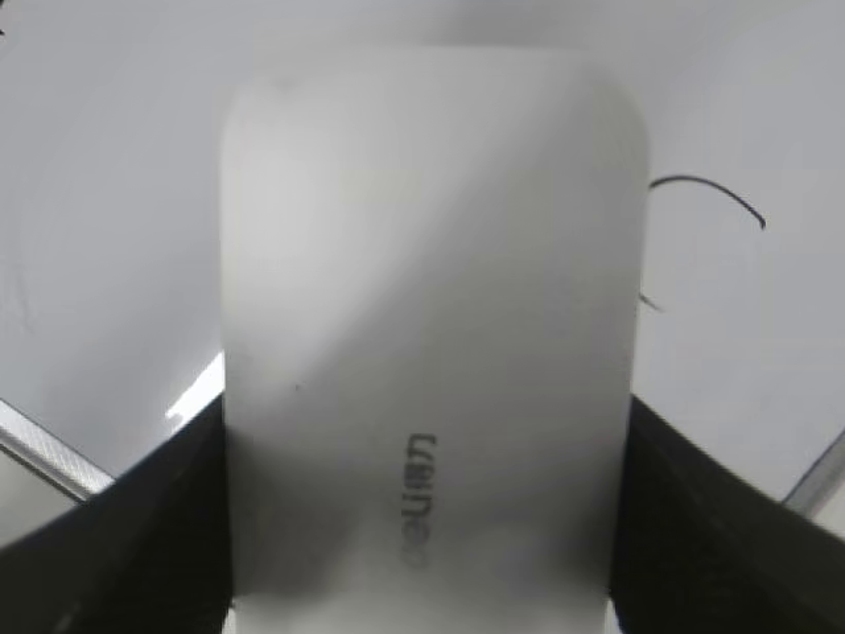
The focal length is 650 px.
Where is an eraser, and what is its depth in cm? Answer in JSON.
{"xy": [436, 238], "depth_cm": 8.9}
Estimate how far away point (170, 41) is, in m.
0.30
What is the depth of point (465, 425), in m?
0.09
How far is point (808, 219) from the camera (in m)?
0.33
